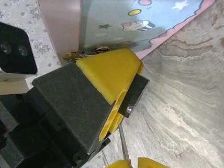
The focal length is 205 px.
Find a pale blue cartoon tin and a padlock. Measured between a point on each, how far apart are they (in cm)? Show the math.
Pale blue cartoon tin: at (145, 3), depth: about 8.6 cm
Padlock: at (139, 89), depth: about 14.4 cm
Gap in the image plane: about 3.5 cm
Depth gap = 14.4 - 8.6 = 5.8 cm
Distance = sqrt(gap in the image plane^2 + depth gap^2) = sqrt(3.5^2 + 5.8^2) = 6.8 cm
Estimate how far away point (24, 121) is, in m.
0.12
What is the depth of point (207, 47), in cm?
10.2
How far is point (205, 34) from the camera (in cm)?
10.2
